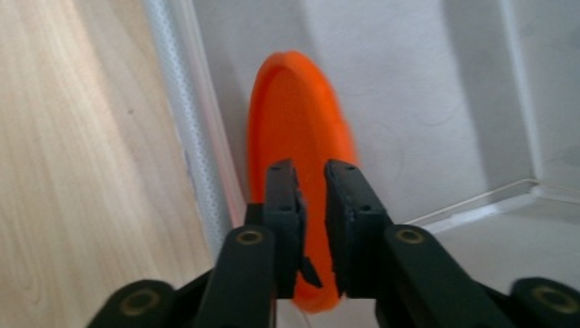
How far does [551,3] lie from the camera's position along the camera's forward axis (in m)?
0.25

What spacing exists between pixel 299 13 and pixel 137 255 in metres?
0.24

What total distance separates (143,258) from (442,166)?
0.27 meters

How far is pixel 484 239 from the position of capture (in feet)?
0.86

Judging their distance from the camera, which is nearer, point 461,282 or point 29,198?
point 461,282

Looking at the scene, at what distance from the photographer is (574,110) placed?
0.25 meters

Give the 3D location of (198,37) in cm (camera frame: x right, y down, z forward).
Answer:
(-7.4, -10.3, 25.4)

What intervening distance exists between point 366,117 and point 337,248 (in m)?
0.21

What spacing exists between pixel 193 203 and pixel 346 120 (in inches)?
5.78

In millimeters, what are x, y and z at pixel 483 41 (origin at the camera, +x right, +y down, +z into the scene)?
(169, -107, 279)

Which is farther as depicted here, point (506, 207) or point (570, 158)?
point (506, 207)

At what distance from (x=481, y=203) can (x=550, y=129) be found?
0.08 meters

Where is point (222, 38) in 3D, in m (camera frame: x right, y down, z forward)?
(-0.055, -0.103, 0.257)

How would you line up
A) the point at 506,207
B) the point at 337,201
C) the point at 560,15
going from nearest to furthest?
the point at 337,201 → the point at 560,15 → the point at 506,207

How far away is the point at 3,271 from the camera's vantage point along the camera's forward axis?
0.818 ft

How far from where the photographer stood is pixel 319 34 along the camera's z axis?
0.27 metres

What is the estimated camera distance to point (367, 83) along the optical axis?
27.2cm

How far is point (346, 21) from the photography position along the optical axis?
0.27 m

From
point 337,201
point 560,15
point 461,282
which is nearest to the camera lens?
point 461,282

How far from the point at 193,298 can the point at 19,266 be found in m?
0.28

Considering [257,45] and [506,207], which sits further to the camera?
[506,207]

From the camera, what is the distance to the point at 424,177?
0.927 ft

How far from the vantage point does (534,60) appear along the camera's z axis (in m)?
0.27
